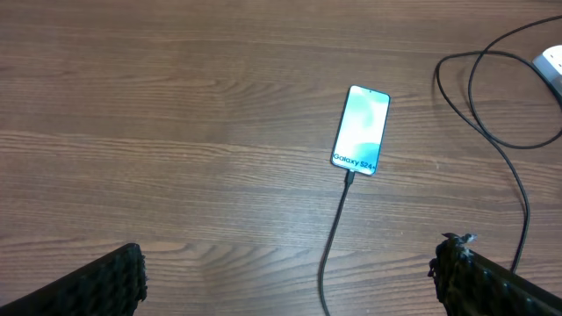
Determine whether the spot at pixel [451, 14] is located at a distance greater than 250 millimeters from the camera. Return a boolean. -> True
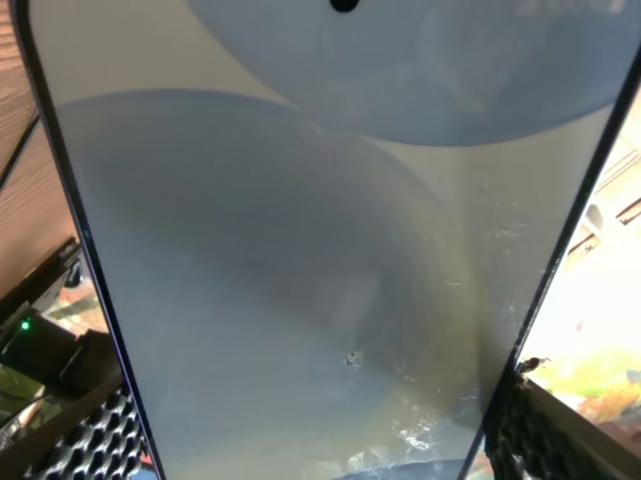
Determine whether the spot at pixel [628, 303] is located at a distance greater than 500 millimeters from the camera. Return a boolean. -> True
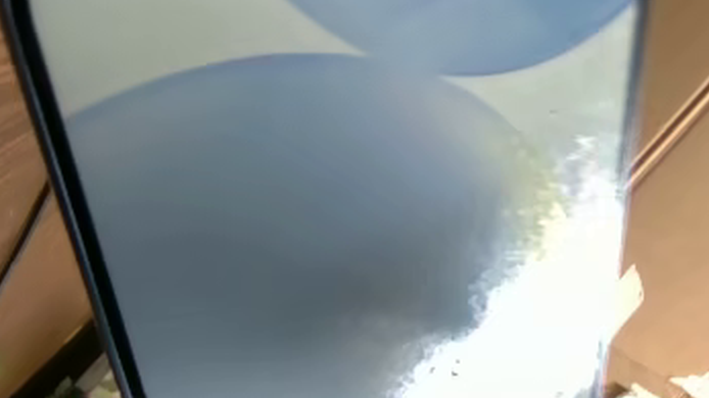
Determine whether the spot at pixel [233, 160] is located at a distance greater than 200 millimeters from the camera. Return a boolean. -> False
